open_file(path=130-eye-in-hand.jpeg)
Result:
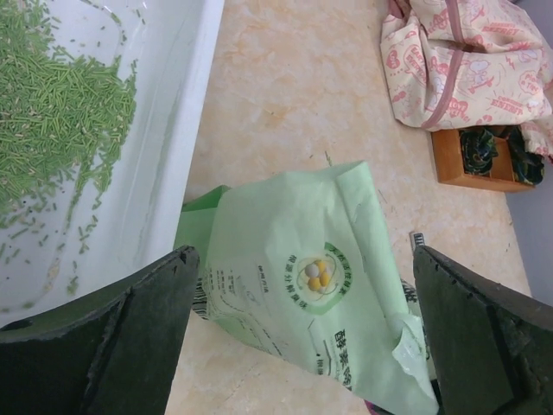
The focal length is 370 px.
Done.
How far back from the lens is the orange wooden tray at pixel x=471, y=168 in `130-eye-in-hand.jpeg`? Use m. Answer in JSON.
{"value_m": 0.615}

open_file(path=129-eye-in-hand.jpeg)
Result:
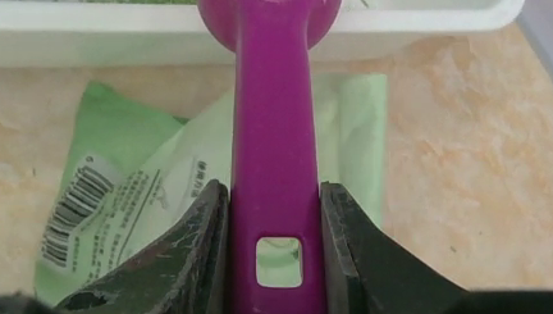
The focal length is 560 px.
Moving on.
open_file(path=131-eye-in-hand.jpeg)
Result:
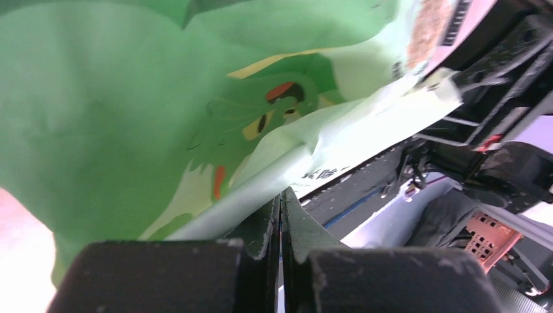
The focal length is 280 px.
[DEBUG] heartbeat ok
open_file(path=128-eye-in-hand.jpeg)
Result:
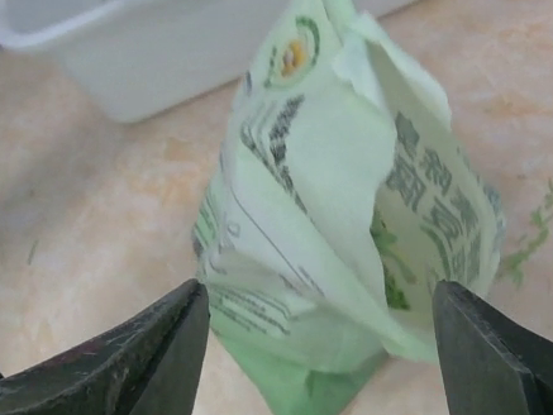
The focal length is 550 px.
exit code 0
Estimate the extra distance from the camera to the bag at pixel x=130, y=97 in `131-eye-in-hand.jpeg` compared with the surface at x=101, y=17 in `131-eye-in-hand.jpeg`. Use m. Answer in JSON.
{"value_m": 0.021}

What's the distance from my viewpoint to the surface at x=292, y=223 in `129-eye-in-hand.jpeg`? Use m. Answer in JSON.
{"value_m": 0.132}

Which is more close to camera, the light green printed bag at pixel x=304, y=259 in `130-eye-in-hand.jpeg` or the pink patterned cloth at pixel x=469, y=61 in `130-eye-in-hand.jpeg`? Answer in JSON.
{"value": "light green printed bag"}

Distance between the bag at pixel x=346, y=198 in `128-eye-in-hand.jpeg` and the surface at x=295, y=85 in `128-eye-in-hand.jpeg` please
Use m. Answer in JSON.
{"value_m": 0.091}

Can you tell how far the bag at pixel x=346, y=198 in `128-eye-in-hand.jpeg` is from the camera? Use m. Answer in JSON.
{"value_m": 0.224}

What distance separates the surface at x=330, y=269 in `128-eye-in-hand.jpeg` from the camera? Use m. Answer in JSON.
{"value_m": 0.275}

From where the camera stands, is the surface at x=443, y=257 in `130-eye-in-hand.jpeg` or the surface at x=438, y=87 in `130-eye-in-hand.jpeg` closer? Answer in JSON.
{"value": "surface at x=443, y=257 in `130-eye-in-hand.jpeg`"}

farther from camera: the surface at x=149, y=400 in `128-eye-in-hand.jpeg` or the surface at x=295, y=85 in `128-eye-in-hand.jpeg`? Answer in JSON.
{"value": "surface at x=295, y=85 in `128-eye-in-hand.jpeg`"}

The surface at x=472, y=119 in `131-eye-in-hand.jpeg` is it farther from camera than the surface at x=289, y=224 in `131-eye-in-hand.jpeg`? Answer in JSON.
{"value": true}

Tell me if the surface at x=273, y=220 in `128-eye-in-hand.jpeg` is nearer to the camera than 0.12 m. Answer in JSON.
{"value": false}

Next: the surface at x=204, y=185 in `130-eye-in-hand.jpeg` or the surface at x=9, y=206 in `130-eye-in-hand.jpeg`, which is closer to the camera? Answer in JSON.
{"value": "surface at x=9, y=206 in `130-eye-in-hand.jpeg`"}

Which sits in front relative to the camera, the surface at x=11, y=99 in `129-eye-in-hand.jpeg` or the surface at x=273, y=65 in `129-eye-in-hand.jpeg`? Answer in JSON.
{"value": "surface at x=273, y=65 in `129-eye-in-hand.jpeg`"}

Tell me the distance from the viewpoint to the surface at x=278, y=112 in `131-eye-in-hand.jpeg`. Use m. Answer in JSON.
{"value_m": 0.191}

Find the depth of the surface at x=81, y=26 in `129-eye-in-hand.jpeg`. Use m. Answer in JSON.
{"value_m": 0.263}

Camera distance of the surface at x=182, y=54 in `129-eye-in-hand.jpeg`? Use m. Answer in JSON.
{"value_m": 0.368}

